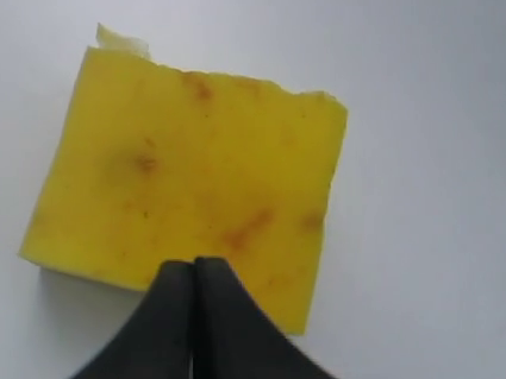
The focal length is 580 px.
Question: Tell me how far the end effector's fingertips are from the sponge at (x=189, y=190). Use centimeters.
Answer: approximately 12.5 centimeters

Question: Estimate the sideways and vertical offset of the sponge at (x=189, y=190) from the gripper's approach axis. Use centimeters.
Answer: left by 0.1 centimeters and down by 2.1 centimeters

